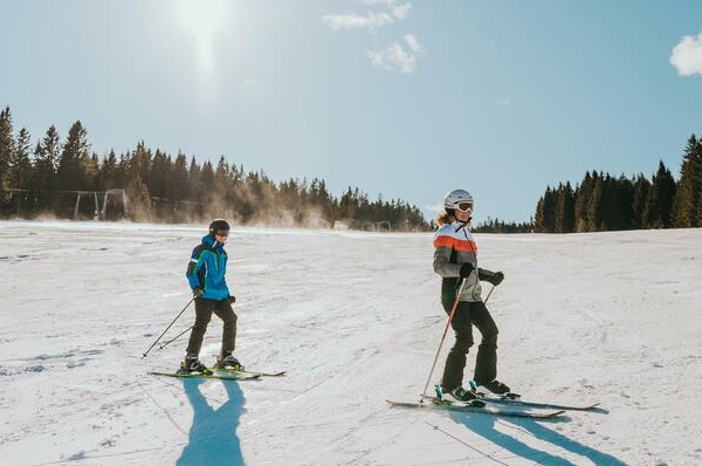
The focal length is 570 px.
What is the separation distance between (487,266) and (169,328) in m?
12.8

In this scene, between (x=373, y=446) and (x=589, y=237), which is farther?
(x=589, y=237)

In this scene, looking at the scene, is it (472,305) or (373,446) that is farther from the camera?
(472,305)

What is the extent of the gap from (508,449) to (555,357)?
367 centimetres

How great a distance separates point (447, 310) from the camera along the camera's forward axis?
20.7ft

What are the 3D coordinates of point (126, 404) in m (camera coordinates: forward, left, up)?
(6.12, 2.36, -1.81)

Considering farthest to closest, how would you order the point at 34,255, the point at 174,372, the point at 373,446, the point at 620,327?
the point at 34,255 → the point at 620,327 → the point at 174,372 → the point at 373,446

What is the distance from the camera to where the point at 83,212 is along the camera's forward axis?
237 feet

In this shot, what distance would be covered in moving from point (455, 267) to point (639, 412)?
2242 mm

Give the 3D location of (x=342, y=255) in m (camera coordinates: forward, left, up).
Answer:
(22.43, 0.33, -0.89)

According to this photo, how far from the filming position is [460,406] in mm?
5889

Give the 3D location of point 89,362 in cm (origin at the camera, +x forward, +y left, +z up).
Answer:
(779, 352, -174)

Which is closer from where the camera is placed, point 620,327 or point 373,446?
point 373,446

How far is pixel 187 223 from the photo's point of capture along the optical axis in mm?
70673

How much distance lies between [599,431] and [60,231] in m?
26.8

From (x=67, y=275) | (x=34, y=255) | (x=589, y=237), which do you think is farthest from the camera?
(x=589, y=237)

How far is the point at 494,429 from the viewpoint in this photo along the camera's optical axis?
5.30 m

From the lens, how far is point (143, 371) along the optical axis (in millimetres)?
7506

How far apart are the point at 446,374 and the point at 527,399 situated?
3.01 feet

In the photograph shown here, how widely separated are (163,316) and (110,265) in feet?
25.4

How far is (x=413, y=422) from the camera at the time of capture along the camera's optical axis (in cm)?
548

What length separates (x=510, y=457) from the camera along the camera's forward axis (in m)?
4.61

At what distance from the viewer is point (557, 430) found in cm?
522
